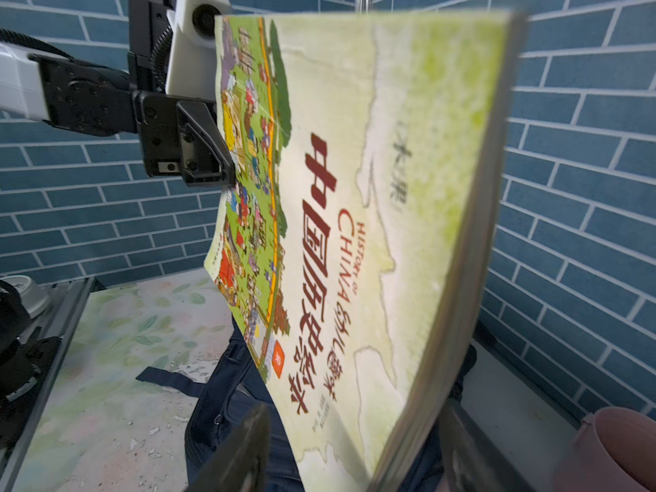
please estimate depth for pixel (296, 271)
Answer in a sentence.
That's 13.7cm.
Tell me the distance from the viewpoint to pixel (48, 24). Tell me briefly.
About 56.0cm.
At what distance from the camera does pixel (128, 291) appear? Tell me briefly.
Somewhere near 70.1cm.
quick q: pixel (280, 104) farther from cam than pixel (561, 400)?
No
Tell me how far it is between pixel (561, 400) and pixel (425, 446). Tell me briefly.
About 30.4cm.
